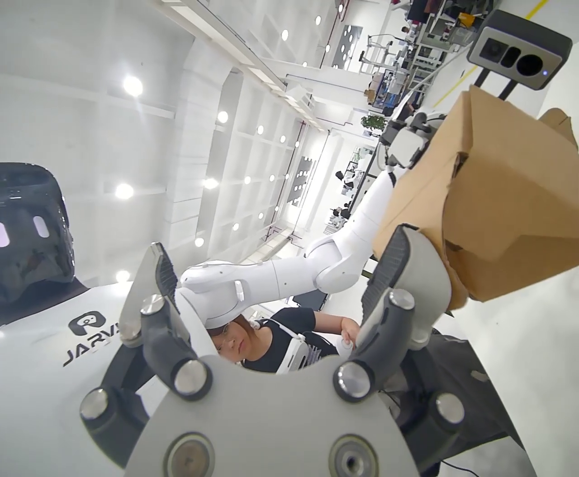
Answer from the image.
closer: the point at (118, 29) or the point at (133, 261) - The point at (118, 29)
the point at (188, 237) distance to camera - 485 centimetres
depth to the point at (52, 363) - 18 centimetres
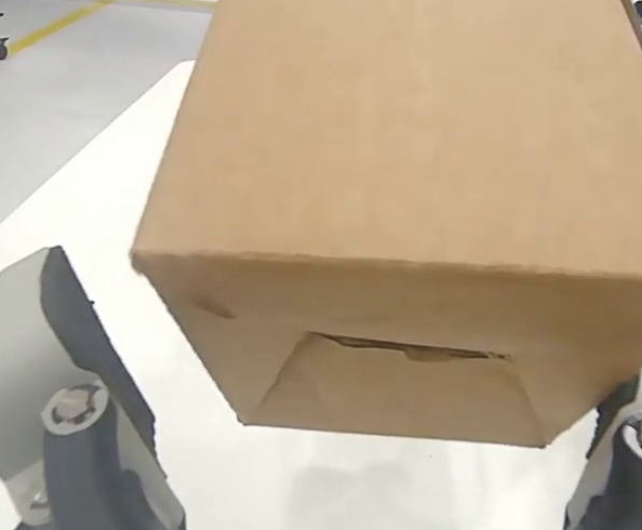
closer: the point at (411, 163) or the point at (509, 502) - The point at (411, 163)
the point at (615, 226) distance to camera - 7 centimetres
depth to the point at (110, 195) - 49 centimetres
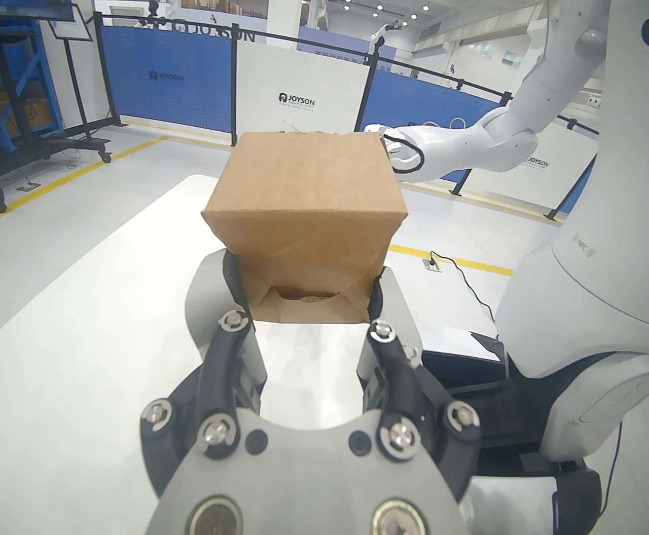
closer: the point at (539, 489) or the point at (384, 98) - The point at (539, 489)
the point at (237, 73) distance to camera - 253 centimetres
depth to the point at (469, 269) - 180 centimetres
